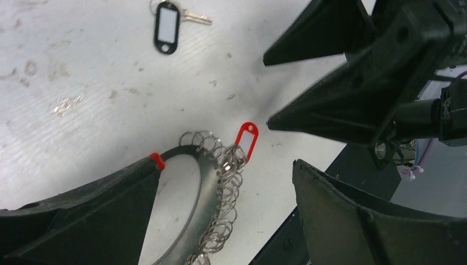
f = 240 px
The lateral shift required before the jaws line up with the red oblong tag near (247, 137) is 2 centimetres to the right.
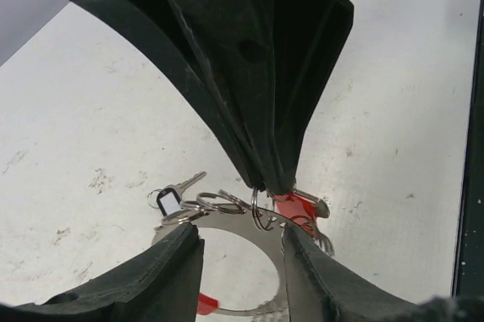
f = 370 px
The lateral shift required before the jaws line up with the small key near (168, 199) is 8 centimetres to the left.
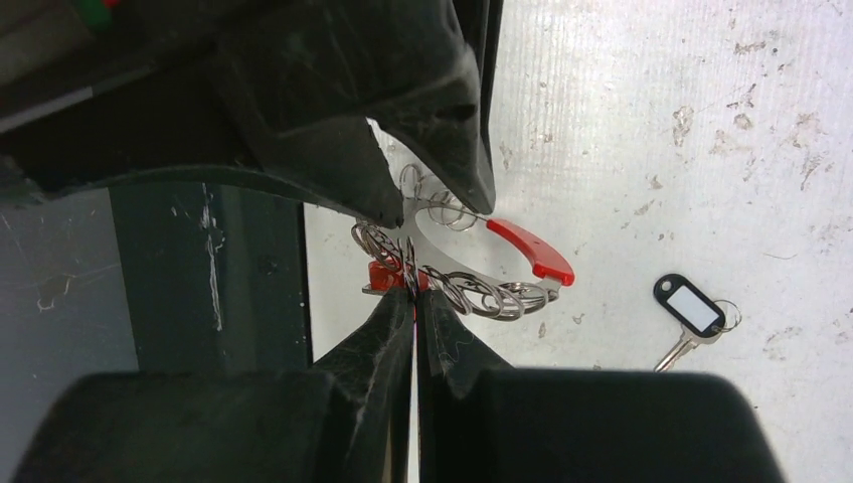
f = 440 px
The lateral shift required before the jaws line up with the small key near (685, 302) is 16 centimetres to the right.
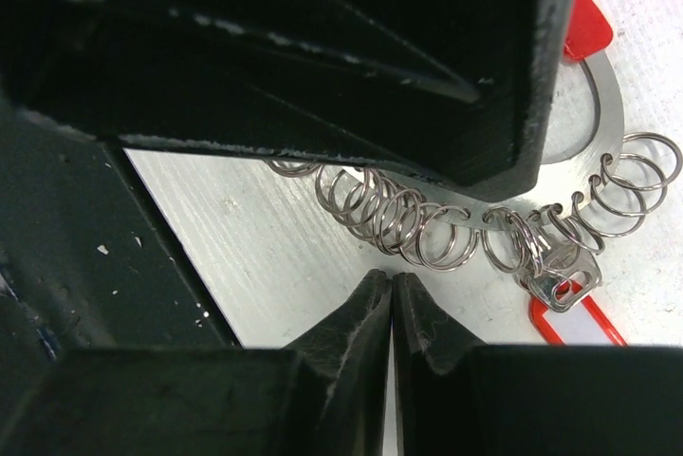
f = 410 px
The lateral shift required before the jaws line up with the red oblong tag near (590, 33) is 7 centimetres to the right.
